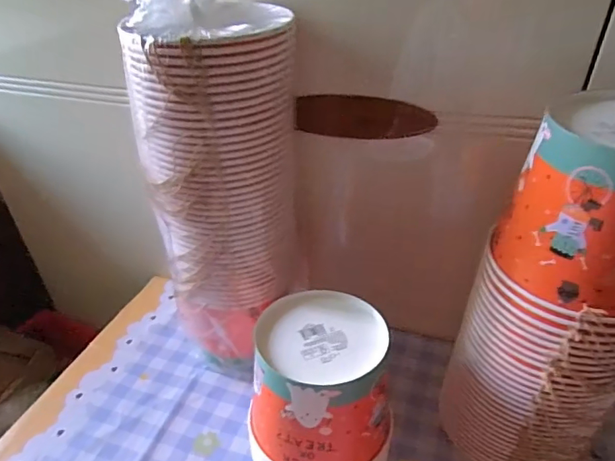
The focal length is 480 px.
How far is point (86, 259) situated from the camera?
1.143m

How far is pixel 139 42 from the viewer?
0.441 m

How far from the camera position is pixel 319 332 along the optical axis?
1.583 feet

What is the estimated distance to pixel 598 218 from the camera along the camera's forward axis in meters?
0.366

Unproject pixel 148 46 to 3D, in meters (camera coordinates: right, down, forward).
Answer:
(-0.142, -0.161, 0.434)

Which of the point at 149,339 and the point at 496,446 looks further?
the point at 149,339

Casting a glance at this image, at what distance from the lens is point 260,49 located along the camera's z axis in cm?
45.8

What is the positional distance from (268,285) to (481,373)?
0.260 m

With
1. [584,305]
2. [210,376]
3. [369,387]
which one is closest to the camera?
[584,305]

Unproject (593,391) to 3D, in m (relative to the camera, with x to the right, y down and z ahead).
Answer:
(0.261, 0.149, 0.439)

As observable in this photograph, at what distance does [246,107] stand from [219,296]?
0.224 m

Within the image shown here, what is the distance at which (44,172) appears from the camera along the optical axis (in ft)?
3.392

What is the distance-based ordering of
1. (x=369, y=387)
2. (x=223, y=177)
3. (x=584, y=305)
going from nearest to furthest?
1. (x=584, y=305)
2. (x=369, y=387)
3. (x=223, y=177)

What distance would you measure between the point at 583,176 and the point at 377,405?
269 mm

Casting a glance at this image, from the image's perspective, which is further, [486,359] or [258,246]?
[258,246]

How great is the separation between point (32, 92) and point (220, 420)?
31.67 inches

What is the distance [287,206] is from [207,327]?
0.629 feet

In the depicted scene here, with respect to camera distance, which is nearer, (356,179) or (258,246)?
(258,246)

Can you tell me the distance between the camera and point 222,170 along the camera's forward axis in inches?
18.92

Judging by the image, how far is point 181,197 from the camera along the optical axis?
1.641 feet

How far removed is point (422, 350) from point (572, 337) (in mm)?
298

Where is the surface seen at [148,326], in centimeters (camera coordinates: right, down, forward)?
(-25.8, 15.6, 74.7)

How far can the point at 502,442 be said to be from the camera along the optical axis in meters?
0.509
